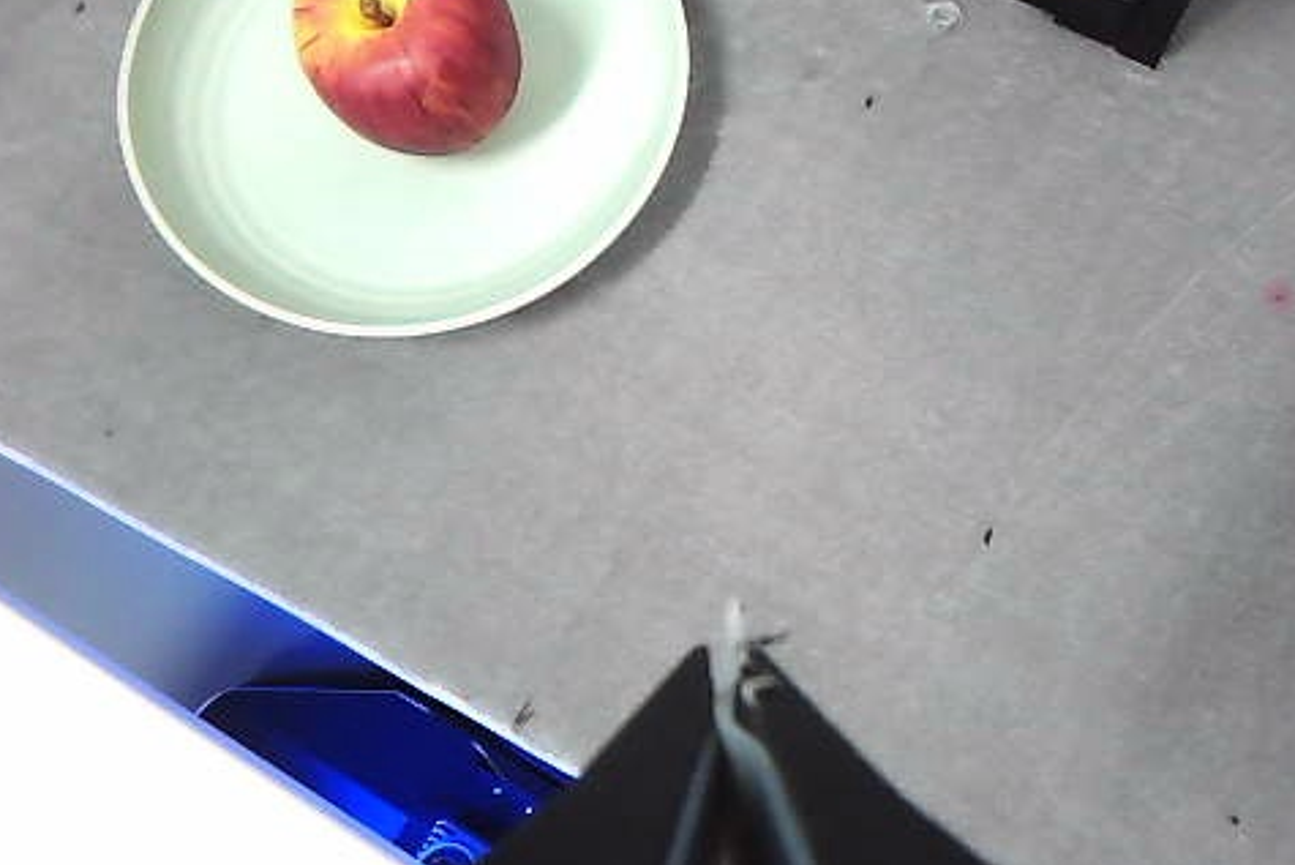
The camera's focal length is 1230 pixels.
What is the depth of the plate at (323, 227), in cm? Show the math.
Real size: about 19.7 cm
Edge pixels: (121, 81), (685, 81)
Apparent size = 685 - 121 = 564 px
Distance = focal length * real size / apparent size = 1230 * 19.7 / 564 = 43.0 cm
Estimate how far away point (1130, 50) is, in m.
0.45
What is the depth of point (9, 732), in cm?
39.8
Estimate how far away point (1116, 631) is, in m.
0.40
